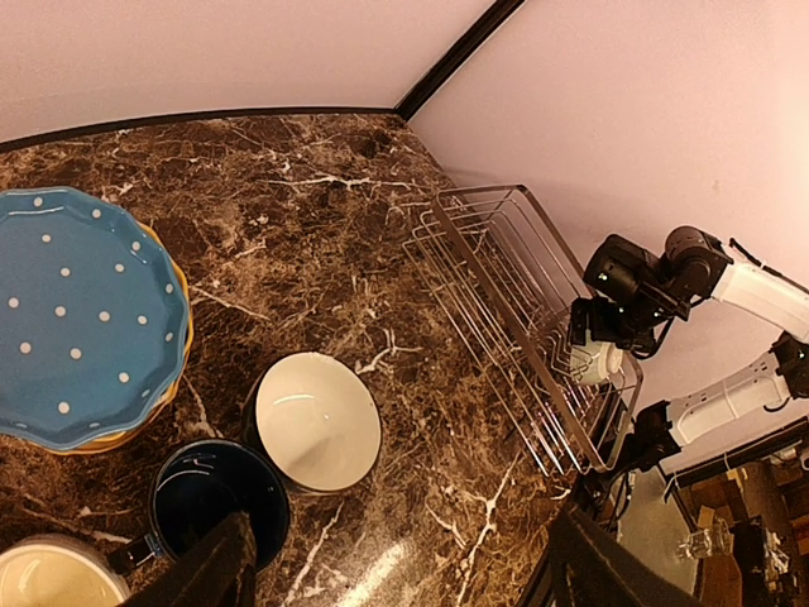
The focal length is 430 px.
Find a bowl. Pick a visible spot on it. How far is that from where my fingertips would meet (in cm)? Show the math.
Where the fingertips would meet: at (404, 535), depth ≈ 9.2 cm
Bowl: at (316, 420), depth ≈ 35.9 cm
Ahead = object depth - fingertip depth = 35.9 - 9.2 = 26.7 cm
Right of the fingertips ≈ -6.8 cm
Down from the fingertips ≈ 4.4 cm
Straight-line distance = √(ahead² + right² + down²) = √(26.7² + (-6.8)² + 4.4²) = 27.9 cm
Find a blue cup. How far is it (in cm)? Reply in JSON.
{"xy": [215, 500], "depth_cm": 28.2}
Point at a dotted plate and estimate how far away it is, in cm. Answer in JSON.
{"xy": [76, 316], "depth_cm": 23.9}
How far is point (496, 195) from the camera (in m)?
0.84
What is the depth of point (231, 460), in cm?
25.7
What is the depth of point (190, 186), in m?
0.42
